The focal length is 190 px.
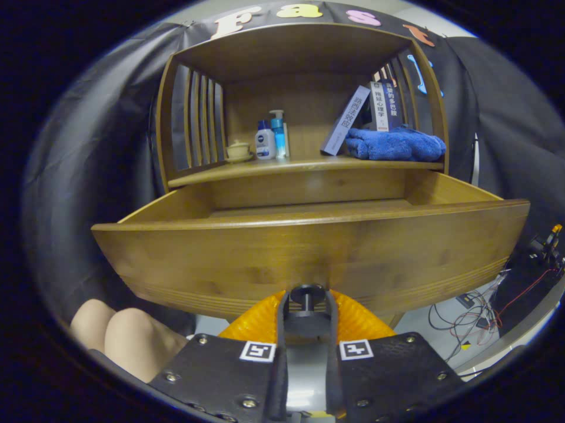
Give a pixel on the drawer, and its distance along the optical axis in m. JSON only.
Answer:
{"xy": [311, 247], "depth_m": 0.127}

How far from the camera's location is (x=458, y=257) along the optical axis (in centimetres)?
11.9

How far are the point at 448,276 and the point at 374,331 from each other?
13.3 centimetres

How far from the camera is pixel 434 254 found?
12.0 centimetres

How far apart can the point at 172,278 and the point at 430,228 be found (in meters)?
0.238

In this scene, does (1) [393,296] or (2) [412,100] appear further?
(2) [412,100]

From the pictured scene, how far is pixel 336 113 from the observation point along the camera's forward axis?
1.851 feet

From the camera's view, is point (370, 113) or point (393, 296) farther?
point (370, 113)

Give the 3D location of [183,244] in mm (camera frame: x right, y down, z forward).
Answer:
(-81, 29, 140)

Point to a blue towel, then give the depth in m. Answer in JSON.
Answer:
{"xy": [396, 145], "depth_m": 0.262}

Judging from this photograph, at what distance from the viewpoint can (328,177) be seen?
42.1 centimetres

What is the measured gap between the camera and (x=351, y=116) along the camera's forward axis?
1.372 ft

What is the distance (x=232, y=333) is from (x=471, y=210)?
199 mm

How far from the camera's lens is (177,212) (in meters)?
0.333

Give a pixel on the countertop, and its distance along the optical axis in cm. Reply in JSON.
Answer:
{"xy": [305, 166], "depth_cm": 30.2}

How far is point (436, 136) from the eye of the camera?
25.6cm

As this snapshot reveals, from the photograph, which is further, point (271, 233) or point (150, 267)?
point (150, 267)

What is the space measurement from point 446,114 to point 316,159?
2.618 ft

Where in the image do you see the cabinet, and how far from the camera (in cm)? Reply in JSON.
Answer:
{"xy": [305, 88], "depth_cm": 53.9}

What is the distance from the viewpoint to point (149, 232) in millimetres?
141

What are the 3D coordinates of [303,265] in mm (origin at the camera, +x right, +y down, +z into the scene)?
(14, 45, 134)
